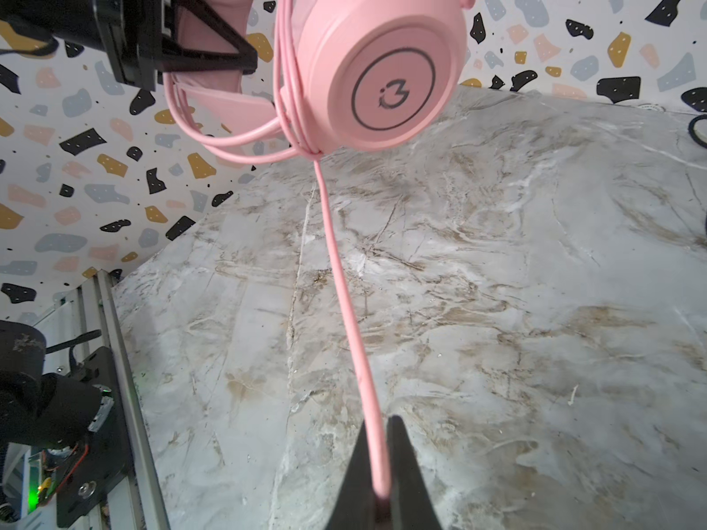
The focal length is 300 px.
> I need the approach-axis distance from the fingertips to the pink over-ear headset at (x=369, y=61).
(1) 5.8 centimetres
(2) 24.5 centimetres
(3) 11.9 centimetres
(3)
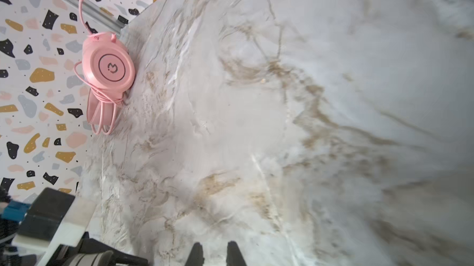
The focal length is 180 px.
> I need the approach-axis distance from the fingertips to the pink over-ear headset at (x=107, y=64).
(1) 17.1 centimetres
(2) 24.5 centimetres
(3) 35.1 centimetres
(3)
